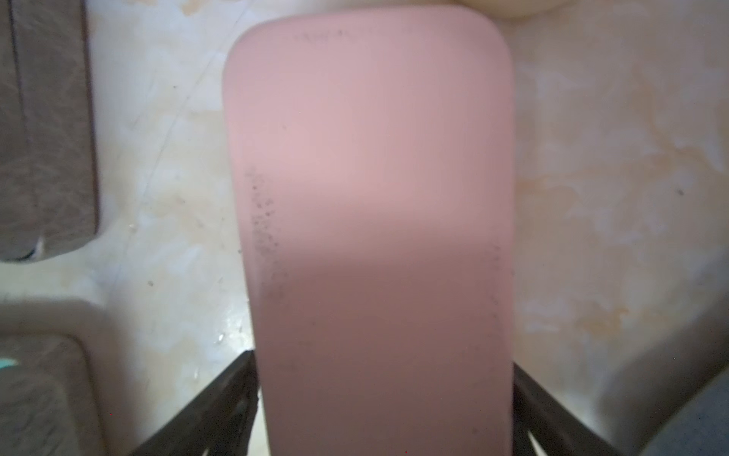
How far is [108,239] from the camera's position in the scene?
0.098 metres

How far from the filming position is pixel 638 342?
0.097 metres

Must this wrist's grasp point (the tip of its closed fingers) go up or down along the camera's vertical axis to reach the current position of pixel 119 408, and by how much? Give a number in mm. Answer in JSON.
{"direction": "down", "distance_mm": 20}

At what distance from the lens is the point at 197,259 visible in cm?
9.8

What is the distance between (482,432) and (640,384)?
0.084 meters

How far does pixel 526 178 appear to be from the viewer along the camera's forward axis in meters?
0.091

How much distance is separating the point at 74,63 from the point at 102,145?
0.027 meters

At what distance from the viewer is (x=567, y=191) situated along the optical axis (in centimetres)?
9.1

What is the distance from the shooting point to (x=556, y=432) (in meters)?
0.060

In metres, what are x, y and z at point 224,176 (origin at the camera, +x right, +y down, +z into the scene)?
(-0.052, -0.017, 0.094)

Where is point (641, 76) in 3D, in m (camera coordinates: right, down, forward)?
(0.093, -0.047, 0.086)

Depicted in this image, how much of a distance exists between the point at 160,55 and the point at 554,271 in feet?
0.522

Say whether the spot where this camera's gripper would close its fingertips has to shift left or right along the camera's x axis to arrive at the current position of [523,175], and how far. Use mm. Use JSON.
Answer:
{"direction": "right", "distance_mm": 56}

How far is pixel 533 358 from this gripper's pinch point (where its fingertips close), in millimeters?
64

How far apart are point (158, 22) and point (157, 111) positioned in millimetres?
28

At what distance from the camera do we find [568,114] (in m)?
0.088

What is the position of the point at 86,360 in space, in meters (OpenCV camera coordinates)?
(-0.114, 0.051, 0.104)

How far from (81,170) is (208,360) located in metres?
0.082

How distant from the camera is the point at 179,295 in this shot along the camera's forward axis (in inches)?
3.92

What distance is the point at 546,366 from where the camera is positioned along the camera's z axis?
0.099m

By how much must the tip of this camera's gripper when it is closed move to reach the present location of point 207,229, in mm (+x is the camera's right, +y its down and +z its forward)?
(-61, -49, 1)

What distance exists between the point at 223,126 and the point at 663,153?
155 millimetres
